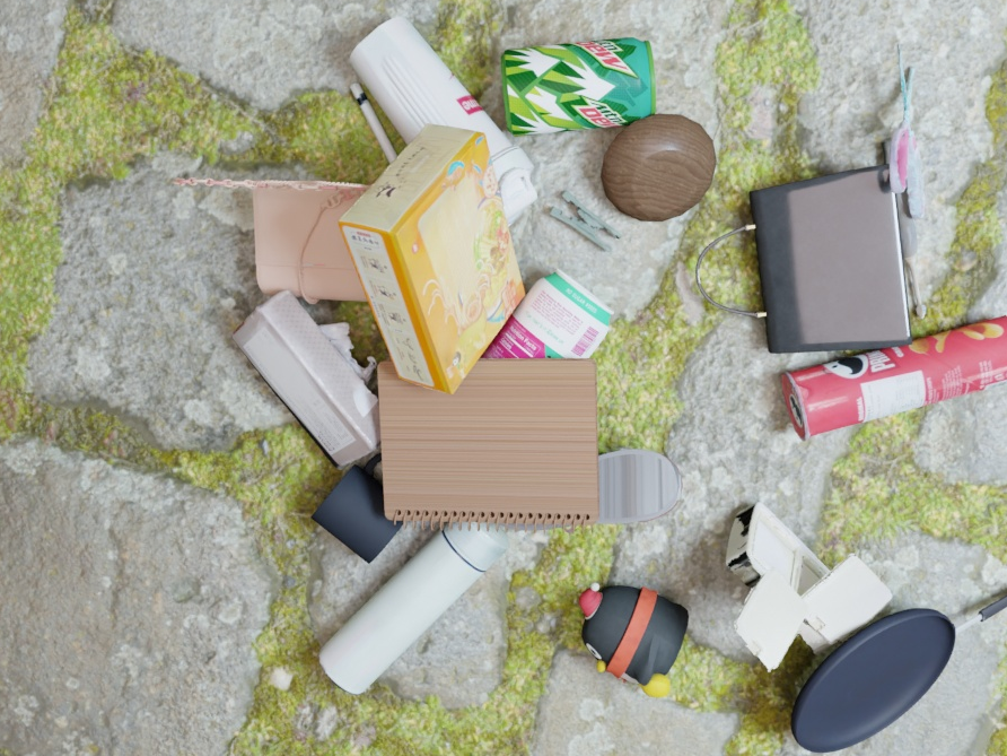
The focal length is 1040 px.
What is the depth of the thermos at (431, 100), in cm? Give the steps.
Edge pixels: (367, 35), (522, 212)
Actual span parallel to the image plane ~ 23.1 cm
Apparent span = sqrt((522 - 367)**2 + (212 - 35)**2) = 235 px
Distance from the camera = focal length * actual span / apparent span = 1040 * 23.1 / 235 = 102.2 cm
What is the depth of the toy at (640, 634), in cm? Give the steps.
Edge pixels: (647, 588), (647, 694)
Actual span parallel to the image plane ~ 11.0 cm
Apparent span = 694 - 588 = 106 px
Distance from the camera = focal length * actual span / apparent span = 1040 * 11.0 / 106 = 107.9 cm
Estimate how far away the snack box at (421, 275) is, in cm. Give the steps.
Edge pixels: (402, 150), (463, 381)
Actual span parallel to the image plane ~ 21.5 cm
Apparent span = sqrt((463 - 402)**2 + (381 - 150)**2) = 239 px
Distance from the camera = focal length * actual span / apparent span = 1040 * 21.5 / 239 = 93.6 cm
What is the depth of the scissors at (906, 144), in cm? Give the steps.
Edge pixels: (898, 45), (914, 219)
Actual span parallel to the image plane ~ 17.0 cm
Apparent span = sqrt((914 - 898)**2 + (219 - 45)**2) = 175 px
Distance from the camera = focal length * actual span / apparent span = 1040 * 17.0 / 175 = 101.0 cm
